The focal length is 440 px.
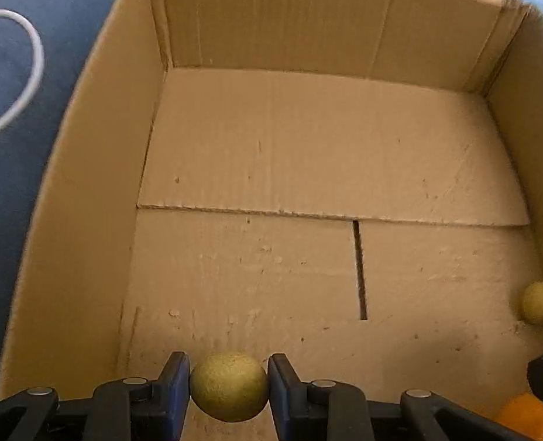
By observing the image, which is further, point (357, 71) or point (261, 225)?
point (357, 71)

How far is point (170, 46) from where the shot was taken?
0.303 metres

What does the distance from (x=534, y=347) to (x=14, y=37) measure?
0.341m

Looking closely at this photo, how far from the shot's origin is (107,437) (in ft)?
0.229

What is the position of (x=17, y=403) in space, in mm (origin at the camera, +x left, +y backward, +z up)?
(56, -78, -40)

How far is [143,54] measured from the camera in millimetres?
257

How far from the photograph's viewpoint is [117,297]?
21.7cm

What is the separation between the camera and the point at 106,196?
0.672 feet

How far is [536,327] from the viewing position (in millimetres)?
233

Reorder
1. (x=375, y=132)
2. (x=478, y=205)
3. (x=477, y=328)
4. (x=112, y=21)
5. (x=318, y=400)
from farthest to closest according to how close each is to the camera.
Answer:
(x=375, y=132) > (x=478, y=205) > (x=477, y=328) > (x=112, y=21) > (x=318, y=400)

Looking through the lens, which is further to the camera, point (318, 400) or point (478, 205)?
point (478, 205)

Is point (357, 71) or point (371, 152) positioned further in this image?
point (357, 71)

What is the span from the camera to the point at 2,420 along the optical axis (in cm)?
7.2

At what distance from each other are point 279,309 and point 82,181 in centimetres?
12.4

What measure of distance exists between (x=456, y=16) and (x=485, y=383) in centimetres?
24.5

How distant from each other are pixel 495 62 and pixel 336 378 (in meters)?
0.269

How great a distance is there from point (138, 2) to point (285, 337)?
0.712 ft

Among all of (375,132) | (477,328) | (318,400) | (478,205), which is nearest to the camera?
(318,400)

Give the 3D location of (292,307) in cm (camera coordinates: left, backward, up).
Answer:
(-1.2, -23.7, -4.8)

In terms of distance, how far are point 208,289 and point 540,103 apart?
26.0 centimetres

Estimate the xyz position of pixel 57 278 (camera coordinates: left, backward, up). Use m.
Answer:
(0.081, -0.150, -0.021)

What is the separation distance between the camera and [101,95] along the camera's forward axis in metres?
0.195

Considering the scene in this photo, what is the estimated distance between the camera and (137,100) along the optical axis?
0.829 feet
